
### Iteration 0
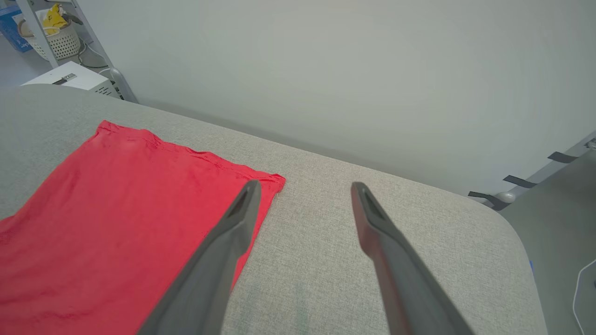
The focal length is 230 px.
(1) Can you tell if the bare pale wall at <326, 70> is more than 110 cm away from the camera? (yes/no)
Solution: No
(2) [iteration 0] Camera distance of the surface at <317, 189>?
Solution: About 35.5 cm
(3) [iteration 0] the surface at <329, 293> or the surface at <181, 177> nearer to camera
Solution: The surface at <329, 293>

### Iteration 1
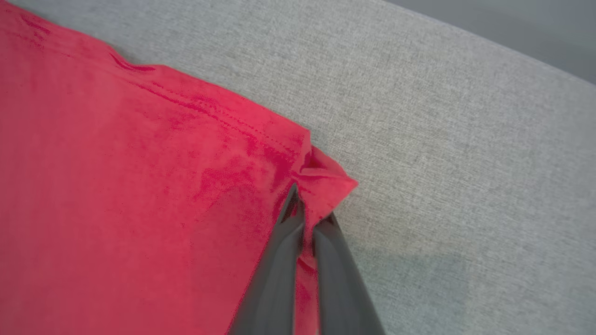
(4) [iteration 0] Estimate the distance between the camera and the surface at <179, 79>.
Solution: About 64.2 cm
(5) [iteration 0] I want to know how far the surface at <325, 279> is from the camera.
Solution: About 27.0 cm
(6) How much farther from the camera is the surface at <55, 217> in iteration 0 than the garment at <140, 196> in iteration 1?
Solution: 16.6 cm
